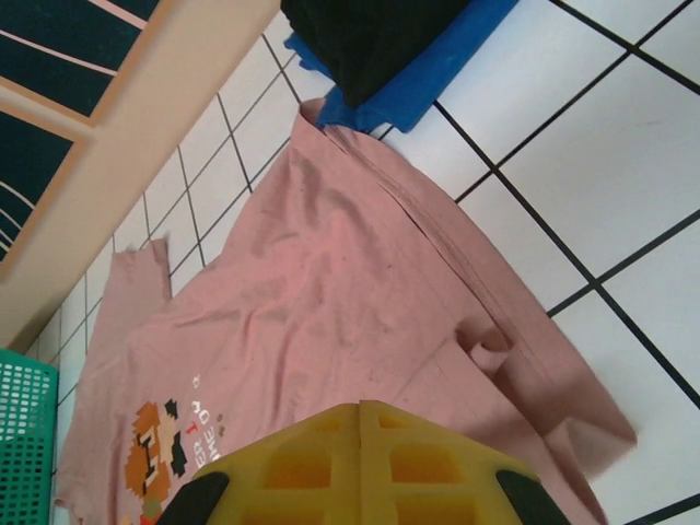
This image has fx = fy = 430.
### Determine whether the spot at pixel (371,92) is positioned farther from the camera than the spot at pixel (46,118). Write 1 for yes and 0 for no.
0

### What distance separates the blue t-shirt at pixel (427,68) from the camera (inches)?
About 12.8 inches

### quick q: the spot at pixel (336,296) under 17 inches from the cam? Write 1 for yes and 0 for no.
1

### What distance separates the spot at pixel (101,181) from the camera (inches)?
About 24.8 inches

